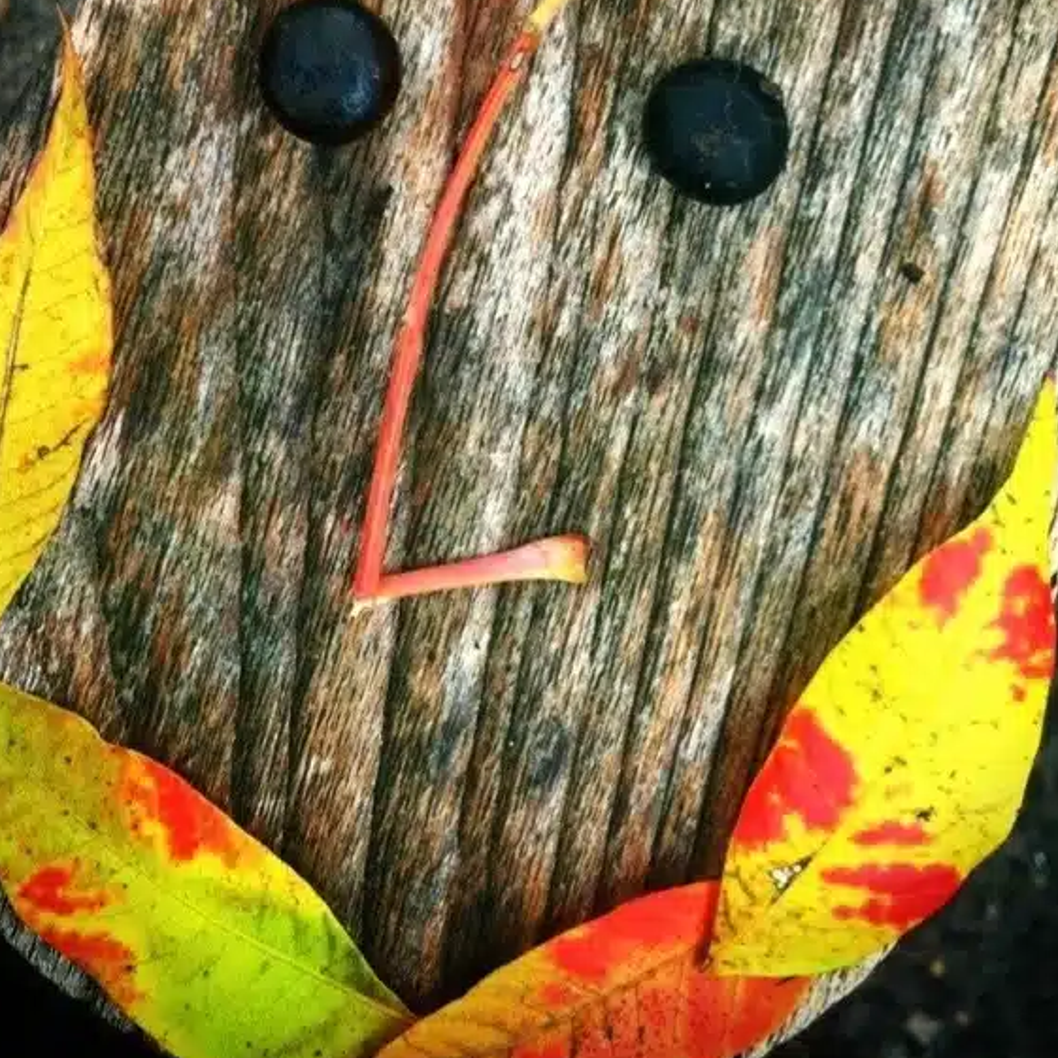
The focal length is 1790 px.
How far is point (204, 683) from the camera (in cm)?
17.5
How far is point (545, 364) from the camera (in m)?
0.173
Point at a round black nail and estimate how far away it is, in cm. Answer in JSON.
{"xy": [715, 131], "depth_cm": 16.6}
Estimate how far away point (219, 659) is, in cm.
17.5
